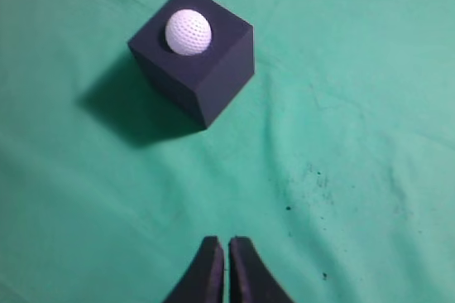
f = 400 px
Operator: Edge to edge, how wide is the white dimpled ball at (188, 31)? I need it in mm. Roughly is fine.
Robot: 40 mm
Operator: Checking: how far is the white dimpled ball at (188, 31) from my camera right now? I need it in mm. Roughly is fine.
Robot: 353 mm
